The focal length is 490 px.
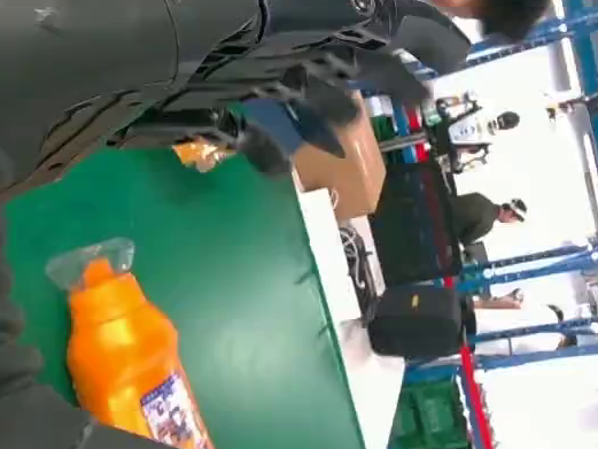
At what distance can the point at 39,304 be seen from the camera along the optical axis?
390mm

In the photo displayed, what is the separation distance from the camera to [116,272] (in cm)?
41.3

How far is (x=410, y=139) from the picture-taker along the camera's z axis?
234.6cm

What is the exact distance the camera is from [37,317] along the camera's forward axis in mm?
386
